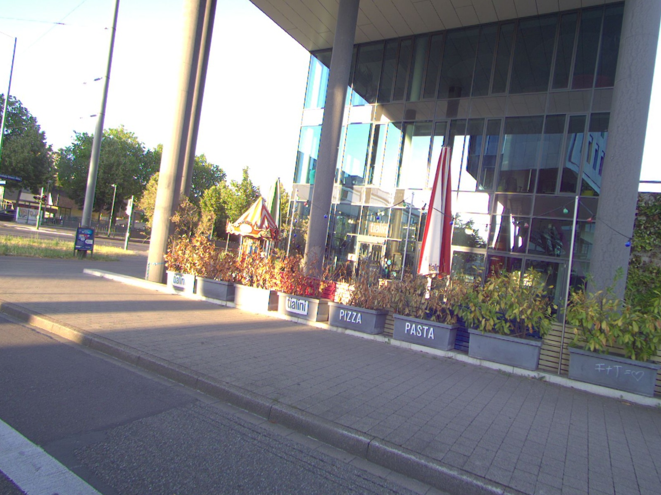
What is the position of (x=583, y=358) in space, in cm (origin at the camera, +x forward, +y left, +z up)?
(529, -344, -145)

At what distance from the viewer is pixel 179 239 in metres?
12.2

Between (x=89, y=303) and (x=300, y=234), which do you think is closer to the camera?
(x=89, y=303)

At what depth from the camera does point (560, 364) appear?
555cm

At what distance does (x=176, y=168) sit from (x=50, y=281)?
4.15 meters

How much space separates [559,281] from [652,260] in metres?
6.08

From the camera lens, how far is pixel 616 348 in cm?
545

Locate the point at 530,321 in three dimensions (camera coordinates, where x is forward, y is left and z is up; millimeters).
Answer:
(5766, -2928, -1035)

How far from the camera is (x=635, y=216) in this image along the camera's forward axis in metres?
6.98

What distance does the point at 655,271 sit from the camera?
51.0ft

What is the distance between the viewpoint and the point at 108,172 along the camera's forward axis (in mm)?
59396

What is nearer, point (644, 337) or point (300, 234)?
point (644, 337)

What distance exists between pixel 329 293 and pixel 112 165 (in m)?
60.7

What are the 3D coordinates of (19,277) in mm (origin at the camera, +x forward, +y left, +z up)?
(10013, 7261, -687)

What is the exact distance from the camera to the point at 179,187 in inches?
474

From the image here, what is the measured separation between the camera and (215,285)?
923 cm

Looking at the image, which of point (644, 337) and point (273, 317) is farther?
point (273, 317)

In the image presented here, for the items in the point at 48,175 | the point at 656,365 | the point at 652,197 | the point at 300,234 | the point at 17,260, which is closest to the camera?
the point at 656,365

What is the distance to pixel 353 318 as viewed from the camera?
7.22 meters

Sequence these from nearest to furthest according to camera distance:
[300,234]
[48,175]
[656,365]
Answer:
[656,365] → [300,234] → [48,175]

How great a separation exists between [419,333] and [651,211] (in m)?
14.9

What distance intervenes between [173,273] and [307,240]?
14.2 feet

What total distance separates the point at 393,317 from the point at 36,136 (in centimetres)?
5948
